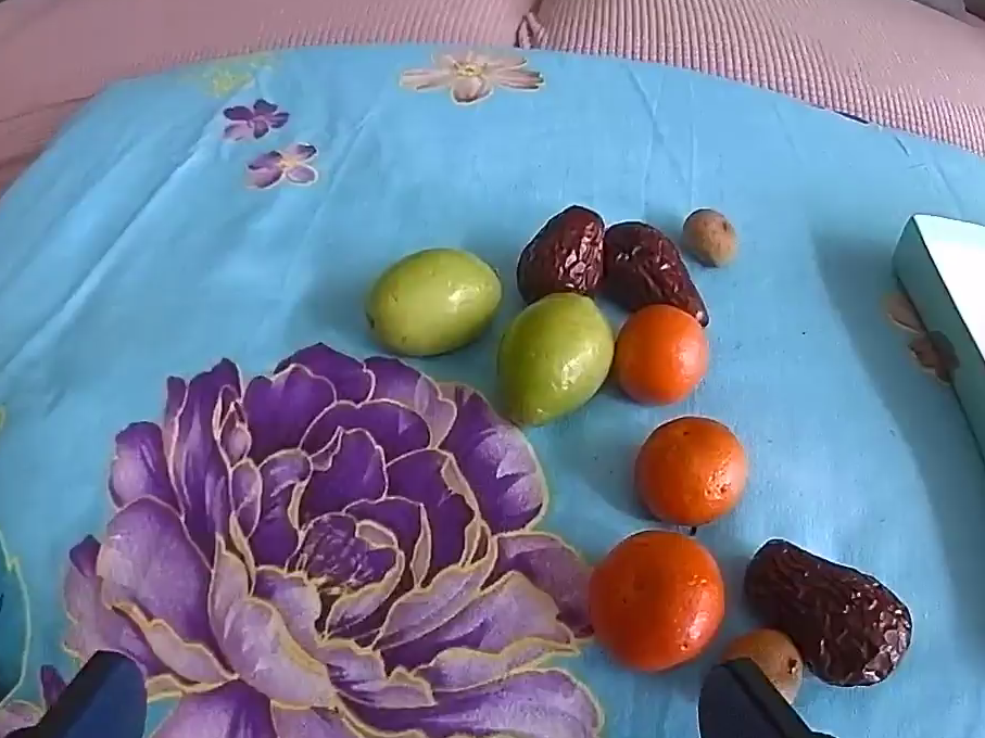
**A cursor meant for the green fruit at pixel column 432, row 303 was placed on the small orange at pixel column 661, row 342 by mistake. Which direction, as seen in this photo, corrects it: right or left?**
Left

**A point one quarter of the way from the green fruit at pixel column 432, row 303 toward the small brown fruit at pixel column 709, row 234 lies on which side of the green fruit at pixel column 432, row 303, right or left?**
Right

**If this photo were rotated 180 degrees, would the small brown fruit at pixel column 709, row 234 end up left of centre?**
Yes

